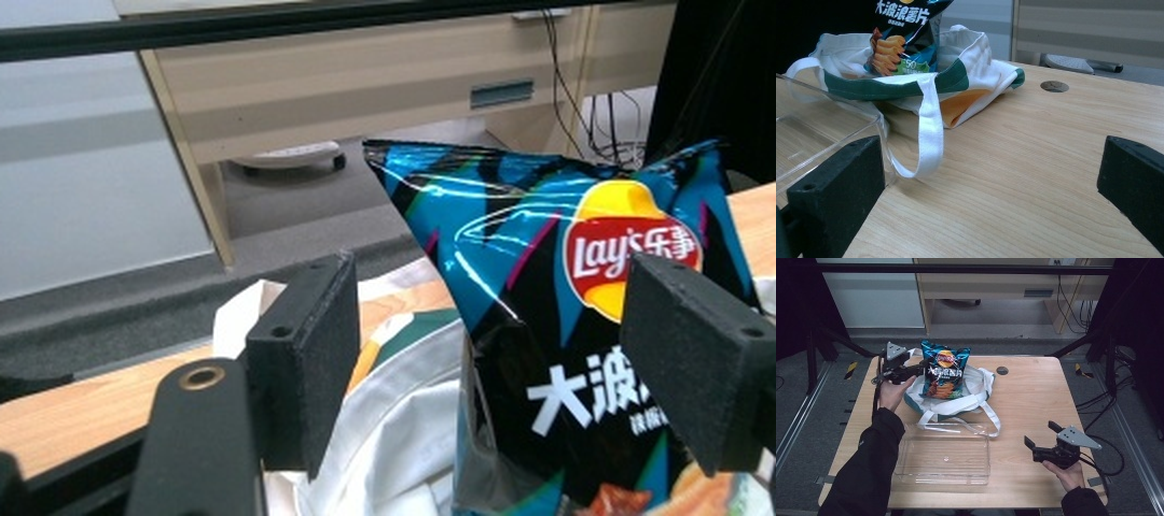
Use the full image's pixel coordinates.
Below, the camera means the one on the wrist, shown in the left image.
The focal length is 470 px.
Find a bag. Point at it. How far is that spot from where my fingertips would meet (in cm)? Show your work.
Where the fingertips would meet: at (482, 289), depth ≈ 11.4 cm
Bag: at (568, 323), depth ≈ 15.9 cm
Ahead = object depth - fingertip depth = 15.9 - 11.4 = 4.5 cm
Right of the fingertips ≈ 3.3 cm
Down from the fingertips ≈ 1.5 cm
Total distance = sqrt(ahead^2 + right^2 + down^2) = sqrt(4.5^2 + 3.3^2 + 1.5^2) = 5.8 cm
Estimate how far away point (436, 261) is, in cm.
15.3
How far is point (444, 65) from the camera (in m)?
1.274
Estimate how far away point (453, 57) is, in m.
1.269
